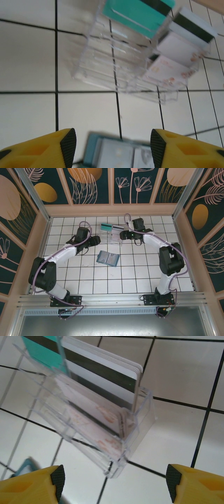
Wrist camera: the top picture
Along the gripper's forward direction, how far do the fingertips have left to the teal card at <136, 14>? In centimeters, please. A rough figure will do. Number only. 14
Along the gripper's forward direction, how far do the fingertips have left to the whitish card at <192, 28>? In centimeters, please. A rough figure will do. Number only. 16
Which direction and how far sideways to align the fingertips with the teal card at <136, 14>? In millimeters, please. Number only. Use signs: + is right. +32
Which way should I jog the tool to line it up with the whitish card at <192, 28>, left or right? right
